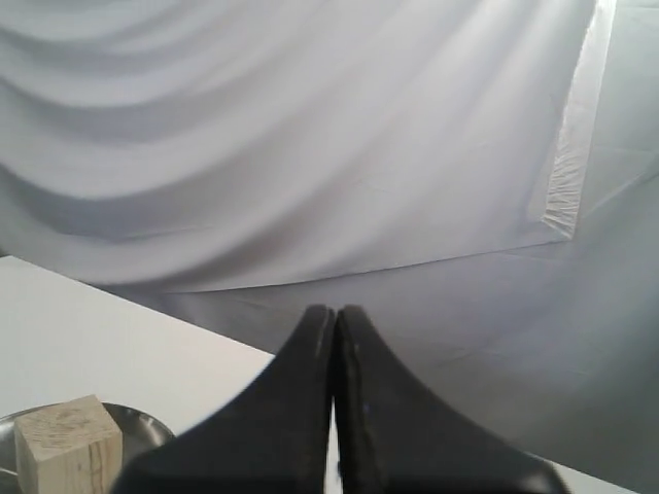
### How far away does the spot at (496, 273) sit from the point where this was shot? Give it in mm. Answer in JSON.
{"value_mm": 1177}

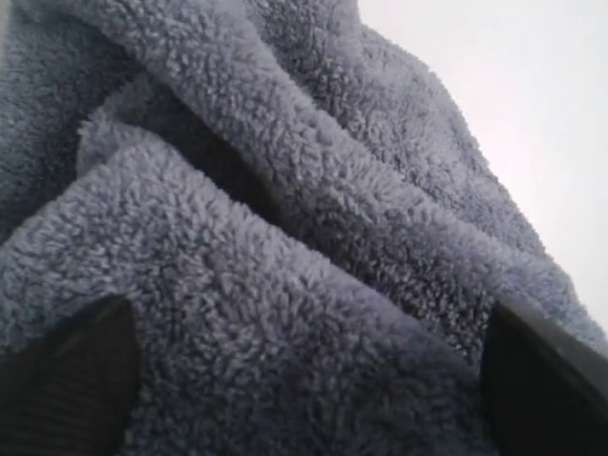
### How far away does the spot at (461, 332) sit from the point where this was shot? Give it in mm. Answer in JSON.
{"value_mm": 133}

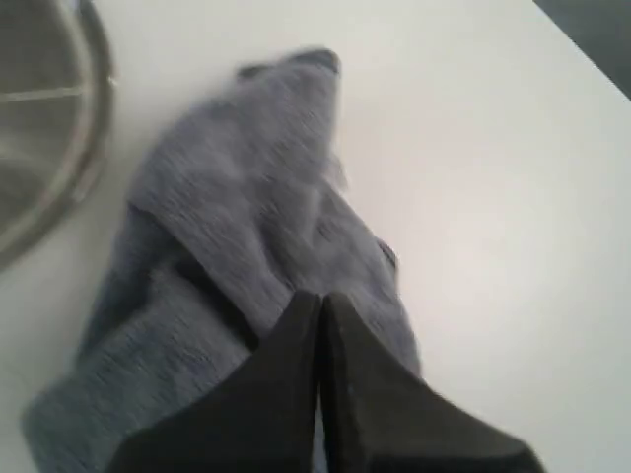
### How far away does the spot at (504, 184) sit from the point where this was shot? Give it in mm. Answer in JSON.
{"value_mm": 349}

